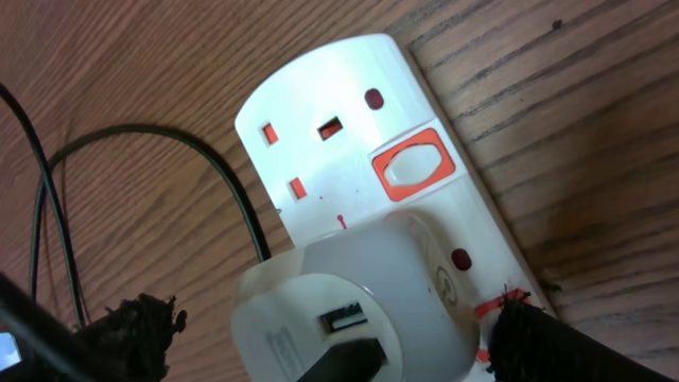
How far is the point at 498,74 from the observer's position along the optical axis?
0.11 m

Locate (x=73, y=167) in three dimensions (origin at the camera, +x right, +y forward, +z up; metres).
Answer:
(-0.177, 0.231, 0.015)

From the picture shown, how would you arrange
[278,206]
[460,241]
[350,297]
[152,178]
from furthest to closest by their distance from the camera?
[152,178] → [278,206] → [460,241] → [350,297]

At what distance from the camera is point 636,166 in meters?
0.10

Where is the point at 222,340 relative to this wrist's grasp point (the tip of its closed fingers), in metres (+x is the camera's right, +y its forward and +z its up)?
(-0.063, 0.097, -0.049)

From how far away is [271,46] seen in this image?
148mm

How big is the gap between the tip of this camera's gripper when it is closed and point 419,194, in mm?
43

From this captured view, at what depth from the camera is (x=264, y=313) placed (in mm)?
94

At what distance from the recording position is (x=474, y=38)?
113 millimetres

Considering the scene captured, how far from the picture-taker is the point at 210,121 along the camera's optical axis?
0.17 meters

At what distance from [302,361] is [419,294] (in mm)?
38

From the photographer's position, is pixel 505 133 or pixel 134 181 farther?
pixel 134 181

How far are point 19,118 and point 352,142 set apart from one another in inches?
8.11

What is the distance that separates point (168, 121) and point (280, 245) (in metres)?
0.09

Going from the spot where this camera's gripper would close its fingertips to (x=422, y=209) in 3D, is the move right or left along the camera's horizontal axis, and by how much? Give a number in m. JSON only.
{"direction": "right", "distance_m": 0.026}

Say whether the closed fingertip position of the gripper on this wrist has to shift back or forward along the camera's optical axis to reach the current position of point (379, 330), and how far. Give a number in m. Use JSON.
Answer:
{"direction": "back", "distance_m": 0.017}

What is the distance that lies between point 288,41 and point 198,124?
6.5 cm

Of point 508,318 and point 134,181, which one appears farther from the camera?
point 134,181

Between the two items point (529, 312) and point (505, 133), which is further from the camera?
point (505, 133)

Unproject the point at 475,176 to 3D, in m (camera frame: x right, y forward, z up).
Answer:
(0.045, 0.110, 0.004)

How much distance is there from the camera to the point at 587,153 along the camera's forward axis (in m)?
0.10

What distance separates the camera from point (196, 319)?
19.8 cm

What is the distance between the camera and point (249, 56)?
154 mm

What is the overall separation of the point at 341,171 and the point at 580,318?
9.2 cm

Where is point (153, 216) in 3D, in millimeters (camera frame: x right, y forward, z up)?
(-108, 202, -16)

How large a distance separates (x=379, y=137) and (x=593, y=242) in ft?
0.25

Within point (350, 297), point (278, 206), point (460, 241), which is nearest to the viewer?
point (350, 297)
